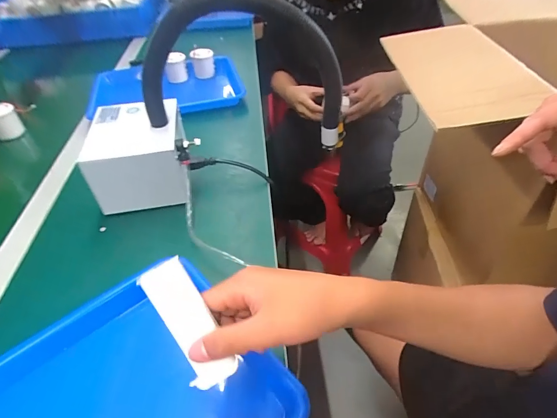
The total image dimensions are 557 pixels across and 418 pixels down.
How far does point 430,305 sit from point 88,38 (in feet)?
4.697

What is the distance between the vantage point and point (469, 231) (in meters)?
0.709

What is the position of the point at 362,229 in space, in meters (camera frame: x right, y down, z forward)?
(0.293, 0.070, 1.211)

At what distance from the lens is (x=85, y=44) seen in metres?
1.276

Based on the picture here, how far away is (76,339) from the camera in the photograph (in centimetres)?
39.1

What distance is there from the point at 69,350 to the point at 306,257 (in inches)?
35.01

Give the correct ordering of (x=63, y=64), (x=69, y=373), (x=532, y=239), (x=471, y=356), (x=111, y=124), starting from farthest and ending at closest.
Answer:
1. (x=63, y=64)
2. (x=532, y=239)
3. (x=111, y=124)
4. (x=69, y=373)
5. (x=471, y=356)

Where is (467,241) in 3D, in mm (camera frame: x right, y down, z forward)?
(389, 67, 714)

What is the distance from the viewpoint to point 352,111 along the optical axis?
84.1cm

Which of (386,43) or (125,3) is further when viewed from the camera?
(125,3)

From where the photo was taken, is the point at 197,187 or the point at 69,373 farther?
the point at 197,187

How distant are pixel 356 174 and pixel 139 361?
642 millimetres

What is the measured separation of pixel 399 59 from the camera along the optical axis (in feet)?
2.369

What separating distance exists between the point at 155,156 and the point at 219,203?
5.27 inches

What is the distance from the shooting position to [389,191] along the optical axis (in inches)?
34.59

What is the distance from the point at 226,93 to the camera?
2.763 feet

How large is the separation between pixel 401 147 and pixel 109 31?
1.122 metres

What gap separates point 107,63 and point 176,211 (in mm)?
1087

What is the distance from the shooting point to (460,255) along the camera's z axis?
0.737 m

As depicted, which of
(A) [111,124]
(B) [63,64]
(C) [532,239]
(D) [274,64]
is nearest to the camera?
(A) [111,124]

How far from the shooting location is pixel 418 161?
1.379 m

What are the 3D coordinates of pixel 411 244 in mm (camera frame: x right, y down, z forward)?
(360, 97, 943)

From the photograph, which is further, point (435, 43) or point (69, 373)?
point (435, 43)
